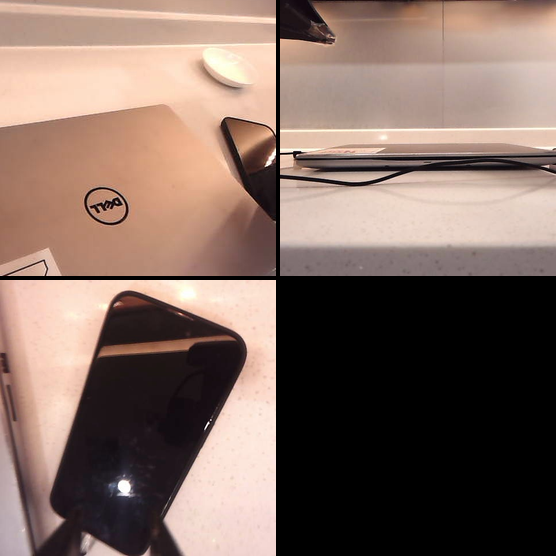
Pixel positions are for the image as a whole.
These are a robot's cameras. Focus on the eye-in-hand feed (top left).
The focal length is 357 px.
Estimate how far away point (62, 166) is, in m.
0.33
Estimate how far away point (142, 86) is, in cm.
50.6
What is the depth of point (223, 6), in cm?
65.9
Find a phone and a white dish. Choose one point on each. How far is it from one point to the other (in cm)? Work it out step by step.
Phone: pixel (269, 169), depth ≈ 44.1 cm
White dish: pixel (228, 66), depth ≈ 62.8 cm
Offset in the image plane ≈ 17.2 cm
Depth offset = 62.8 - 44.1 = 18.7 cm
Straight-line distance = √(offset in the image plane² + depth offset²) = √(17.2² + 18.7²) = 25.4 cm
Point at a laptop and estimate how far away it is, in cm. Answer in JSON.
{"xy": [97, 200], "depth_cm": 31.0}
